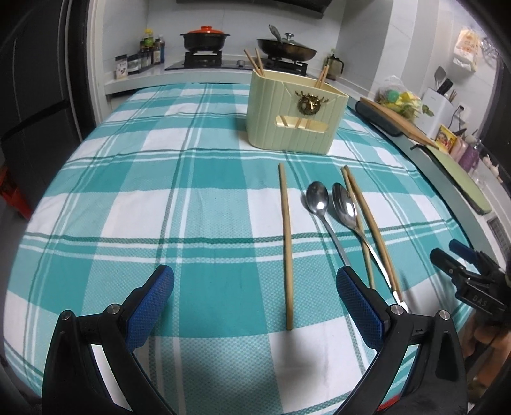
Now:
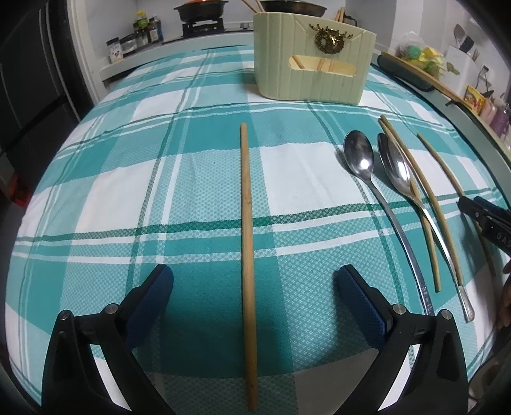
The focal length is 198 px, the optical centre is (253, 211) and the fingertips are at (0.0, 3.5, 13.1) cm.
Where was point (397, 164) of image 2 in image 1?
[346, 205]
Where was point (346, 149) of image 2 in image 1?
[308, 194]
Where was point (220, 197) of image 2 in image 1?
[220, 223]
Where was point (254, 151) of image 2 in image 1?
[243, 192]
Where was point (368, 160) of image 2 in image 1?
[324, 202]
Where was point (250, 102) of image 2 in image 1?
[241, 149]
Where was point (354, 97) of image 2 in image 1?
[324, 148]
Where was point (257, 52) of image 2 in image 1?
[251, 107]
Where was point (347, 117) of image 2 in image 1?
[315, 167]
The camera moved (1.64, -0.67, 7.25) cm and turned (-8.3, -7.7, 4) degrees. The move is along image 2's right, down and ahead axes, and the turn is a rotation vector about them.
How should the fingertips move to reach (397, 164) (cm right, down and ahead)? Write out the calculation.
In image 1: (346, 205)
Lens distortion: too large to triangulate
Depth by eye ≈ 13.8 cm
Right of the camera ≈ 12.8 cm
Down from the camera ≈ -4.2 cm
Offset = (right, down, depth) - fingertips = (12.8, -4.2, 13.8) - (0.0, 3.5, 13.1) = (12.8, -7.7, 0.7) cm
Between the fingers? no
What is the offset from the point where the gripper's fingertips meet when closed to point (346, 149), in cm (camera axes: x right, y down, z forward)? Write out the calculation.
In image 1: (308, 194)
Lens distortion: too large to triangulate
Depth by eye ≈ 15.2 cm
Right of the camera ≈ 8.1 cm
Down from the camera ≈ -5.4 cm
Offset = (right, down, depth) - fingertips = (8.1, -5.4, 15.2) - (0.0, 3.5, 13.1) = (8.1, -8.9, 2.1) cm
Between the fingers? no
